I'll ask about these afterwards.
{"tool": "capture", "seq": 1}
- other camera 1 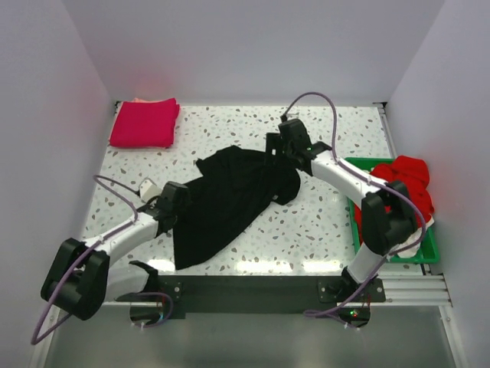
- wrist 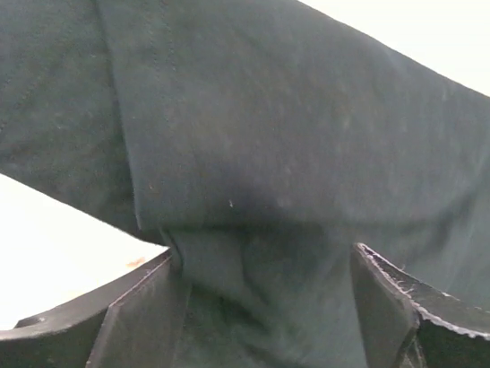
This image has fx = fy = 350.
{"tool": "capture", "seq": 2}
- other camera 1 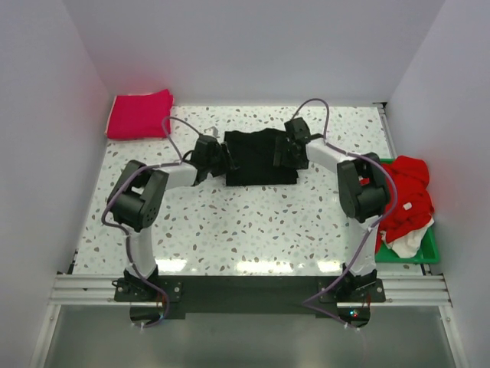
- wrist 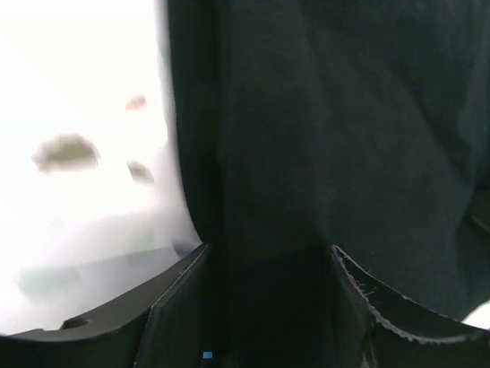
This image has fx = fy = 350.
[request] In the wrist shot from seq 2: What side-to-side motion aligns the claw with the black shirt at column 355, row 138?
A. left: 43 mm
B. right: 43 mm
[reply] B
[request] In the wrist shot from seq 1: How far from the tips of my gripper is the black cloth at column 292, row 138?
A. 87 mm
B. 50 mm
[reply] B
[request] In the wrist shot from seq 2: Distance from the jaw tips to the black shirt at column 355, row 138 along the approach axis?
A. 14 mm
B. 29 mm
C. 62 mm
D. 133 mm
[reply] C
